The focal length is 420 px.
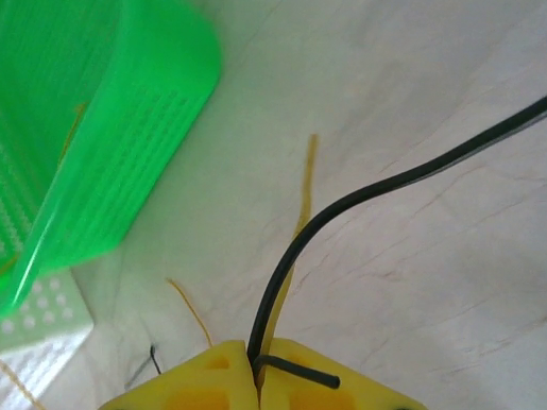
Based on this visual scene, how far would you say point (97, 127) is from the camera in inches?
7.31

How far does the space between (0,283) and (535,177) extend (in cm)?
31.2

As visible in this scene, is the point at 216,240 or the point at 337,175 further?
the point at 216,240

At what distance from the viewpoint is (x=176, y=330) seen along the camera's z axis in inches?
11.48

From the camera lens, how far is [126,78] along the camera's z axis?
7.04 inches

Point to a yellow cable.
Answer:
(305, 180)

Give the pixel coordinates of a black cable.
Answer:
(342, 206)

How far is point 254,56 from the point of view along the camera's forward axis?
25.4cm

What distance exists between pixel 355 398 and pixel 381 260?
0.15m

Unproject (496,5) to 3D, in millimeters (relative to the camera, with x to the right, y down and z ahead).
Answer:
(96, -86, 183)

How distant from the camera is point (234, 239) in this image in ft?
0.86

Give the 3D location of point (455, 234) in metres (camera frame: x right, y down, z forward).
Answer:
(0.082, 0.013, 0.192)

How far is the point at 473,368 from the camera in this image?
0.19 m

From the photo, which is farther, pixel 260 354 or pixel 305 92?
pixel 305 92

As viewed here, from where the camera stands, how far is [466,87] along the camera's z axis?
0.19 meters

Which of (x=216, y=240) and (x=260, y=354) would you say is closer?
(x=260, y=354)

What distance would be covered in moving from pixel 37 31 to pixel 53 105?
0.271 feet

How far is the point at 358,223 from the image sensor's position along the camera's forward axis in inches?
8.57

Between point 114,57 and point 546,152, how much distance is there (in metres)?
0.18
